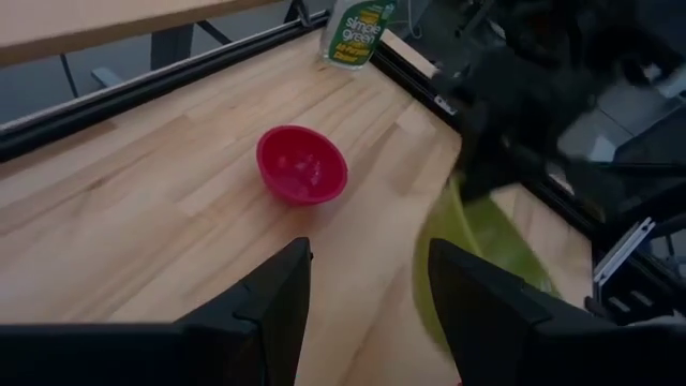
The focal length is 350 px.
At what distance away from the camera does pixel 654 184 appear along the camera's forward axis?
0.641 meters

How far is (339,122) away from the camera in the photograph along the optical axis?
583 millimetres

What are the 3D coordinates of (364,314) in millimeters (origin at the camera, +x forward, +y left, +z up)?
(407, -23, -138)

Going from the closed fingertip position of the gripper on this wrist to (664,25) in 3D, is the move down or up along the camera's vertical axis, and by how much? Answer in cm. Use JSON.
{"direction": "up", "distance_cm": 11.7}

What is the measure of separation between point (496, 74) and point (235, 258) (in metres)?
0.306

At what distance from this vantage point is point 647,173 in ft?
2.089

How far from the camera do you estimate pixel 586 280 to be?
652 mm

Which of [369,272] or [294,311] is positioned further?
[369,272]

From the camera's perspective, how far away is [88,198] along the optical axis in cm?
34.1

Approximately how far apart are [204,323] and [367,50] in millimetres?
678

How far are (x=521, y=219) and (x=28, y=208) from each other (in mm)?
722

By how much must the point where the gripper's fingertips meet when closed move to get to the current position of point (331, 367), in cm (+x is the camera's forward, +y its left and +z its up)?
(24.6, 2.4, -15.7)

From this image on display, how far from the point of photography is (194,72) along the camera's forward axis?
481 millimetres

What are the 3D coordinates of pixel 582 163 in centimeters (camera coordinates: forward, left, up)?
(24.3, -16.7, 2.3)

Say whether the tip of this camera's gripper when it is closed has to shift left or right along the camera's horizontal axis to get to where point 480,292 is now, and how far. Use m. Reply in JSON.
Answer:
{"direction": "right", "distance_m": 0.020}

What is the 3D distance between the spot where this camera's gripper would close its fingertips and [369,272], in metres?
0.341

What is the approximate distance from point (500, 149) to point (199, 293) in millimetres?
308

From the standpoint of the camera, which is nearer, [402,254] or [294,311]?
[294,311]

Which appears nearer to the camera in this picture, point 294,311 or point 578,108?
point 294,311

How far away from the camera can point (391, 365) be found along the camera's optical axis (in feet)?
1.267

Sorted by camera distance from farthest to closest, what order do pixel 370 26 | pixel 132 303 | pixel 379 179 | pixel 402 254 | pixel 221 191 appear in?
pixel 370 26 > pixel 379 179 > pixel 402 254 > pixel 221 191 > pixel 132 303

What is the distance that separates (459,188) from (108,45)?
1.530 ft

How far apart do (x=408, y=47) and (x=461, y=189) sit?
2.128ft

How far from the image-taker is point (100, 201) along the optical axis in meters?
0.345

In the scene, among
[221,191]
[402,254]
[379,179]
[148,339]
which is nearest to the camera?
[148,339]

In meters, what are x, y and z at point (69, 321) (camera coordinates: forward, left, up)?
(0.282, 0.227, -0.102)

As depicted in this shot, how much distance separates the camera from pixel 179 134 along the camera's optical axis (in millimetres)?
430
